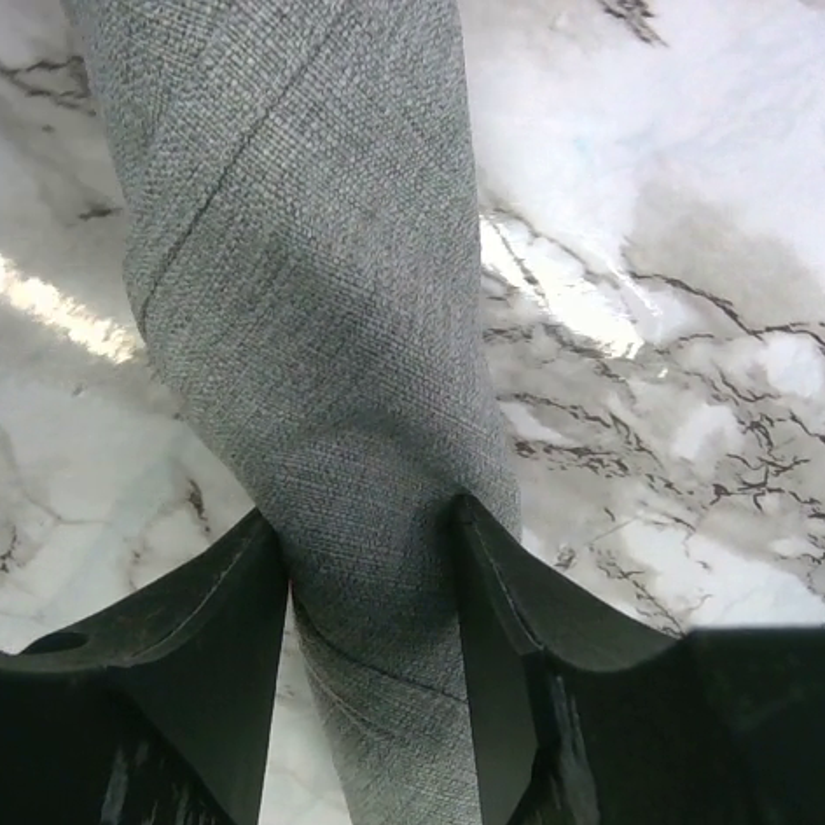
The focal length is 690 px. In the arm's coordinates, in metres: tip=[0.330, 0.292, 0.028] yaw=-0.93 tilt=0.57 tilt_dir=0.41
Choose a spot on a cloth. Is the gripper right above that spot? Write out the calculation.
Cloth: pixel (292, 149)
Spot straight below the gripper: (371, 513)
Error right in the picture ~ -0.013 m
Error up in the picture ~ 0.072 m
Picture right, in the arm's axes = (cos(yaw), sin(yaw)) = (cos(-0.93), sin(-0.93)) = (0.598, -0.802)
Picture up, in the arm's axes = (-sin(yaw), cos(yaw)) = (0.802, 0.598)
Move = error right * picture right + error up * picture up = -0.013 * (0.598, -0.802) + 0.072 * (0.802, 0.598) = (0.050, 0.053) m
Goal = tip + move = (0.330, 0.292) + (0.050, 0.053) = (0.380, 0.345) m
Length of the move = sqrt(0.050**2 + 0.053**2) = 0.073 m
Lined up (within 0.02 m)? 0.073 >= 0.02, so no
